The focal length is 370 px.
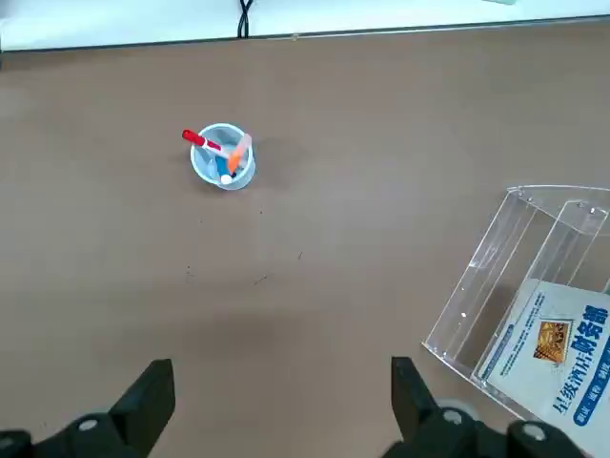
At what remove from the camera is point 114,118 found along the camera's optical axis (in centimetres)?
63.4

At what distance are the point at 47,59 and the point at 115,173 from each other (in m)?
0.231

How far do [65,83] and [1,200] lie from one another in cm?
22.9

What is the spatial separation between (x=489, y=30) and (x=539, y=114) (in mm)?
176

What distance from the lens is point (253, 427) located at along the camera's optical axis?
0.631 metres

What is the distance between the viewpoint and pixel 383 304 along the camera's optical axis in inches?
25.17

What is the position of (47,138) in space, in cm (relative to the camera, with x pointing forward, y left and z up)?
(63.1, 44.7, 15.8)

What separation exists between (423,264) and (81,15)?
73.4 cm

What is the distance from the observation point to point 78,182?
0.631 m

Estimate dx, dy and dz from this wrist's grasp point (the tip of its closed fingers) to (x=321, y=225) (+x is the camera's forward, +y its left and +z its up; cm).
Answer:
(48.3, -3.5, 6.3)

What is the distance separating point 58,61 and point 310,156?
18.38 inches

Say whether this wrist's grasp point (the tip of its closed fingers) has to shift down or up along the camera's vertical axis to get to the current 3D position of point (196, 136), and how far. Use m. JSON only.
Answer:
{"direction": "up", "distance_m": 0.186}

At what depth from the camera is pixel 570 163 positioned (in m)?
0.650

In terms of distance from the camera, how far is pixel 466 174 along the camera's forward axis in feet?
2.119

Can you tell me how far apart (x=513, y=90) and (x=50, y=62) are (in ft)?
2.660

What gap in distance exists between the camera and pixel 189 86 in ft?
2.094

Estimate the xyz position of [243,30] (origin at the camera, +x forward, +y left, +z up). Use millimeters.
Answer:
(640, 110, 350)

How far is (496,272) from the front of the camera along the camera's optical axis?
25.32 inches

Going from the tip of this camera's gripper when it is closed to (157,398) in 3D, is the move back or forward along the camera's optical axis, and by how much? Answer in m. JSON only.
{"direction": "back", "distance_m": 0.029}

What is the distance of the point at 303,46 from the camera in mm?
644

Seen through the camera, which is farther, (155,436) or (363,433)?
(363,433)

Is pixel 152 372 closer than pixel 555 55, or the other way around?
pixel 152 372

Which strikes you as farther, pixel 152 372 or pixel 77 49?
pixel 77 49

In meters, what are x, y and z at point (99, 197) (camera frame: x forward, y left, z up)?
(0.631, 0.356, 0.058)

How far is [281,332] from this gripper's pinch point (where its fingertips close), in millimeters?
495
